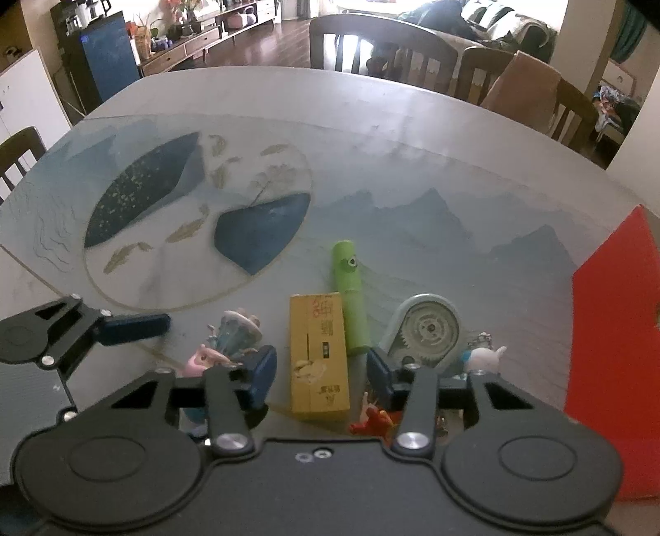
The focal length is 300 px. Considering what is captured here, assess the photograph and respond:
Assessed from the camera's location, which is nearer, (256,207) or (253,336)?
(253,336)

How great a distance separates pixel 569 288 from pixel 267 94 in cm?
43.1

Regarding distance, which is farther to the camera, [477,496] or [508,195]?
[508,195]

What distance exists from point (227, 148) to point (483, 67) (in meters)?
0.743

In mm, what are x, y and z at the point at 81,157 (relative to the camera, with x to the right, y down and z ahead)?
(-359, -185, 321)

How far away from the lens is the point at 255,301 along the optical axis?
0.689 ft

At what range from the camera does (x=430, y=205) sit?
257mm

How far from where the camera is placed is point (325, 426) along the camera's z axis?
16.7cm

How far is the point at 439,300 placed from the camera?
0.193m

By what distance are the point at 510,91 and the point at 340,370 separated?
2.883ft

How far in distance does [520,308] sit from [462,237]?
0.254ft

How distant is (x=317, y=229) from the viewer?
0.794 feet

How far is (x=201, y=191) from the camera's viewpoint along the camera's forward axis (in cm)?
26.7

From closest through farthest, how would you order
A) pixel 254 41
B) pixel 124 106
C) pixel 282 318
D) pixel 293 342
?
pixel 293 342 < pixel 282 318 < pixel 124 106 < pixel 254 41

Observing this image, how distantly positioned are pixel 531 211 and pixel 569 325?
0.127 meters

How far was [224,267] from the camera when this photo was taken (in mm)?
224

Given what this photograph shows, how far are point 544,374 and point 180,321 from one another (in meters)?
0.269

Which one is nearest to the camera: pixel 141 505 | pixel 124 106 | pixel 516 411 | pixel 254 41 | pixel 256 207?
pixel 141 505

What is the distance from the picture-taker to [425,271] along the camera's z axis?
223mm

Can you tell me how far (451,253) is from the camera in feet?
0.761

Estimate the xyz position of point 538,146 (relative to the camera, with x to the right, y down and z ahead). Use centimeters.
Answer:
(30.8, -19.3, 33.0)

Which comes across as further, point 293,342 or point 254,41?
point 254,41

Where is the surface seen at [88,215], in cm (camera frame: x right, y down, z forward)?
(-25.6, -7.2, 25.8)
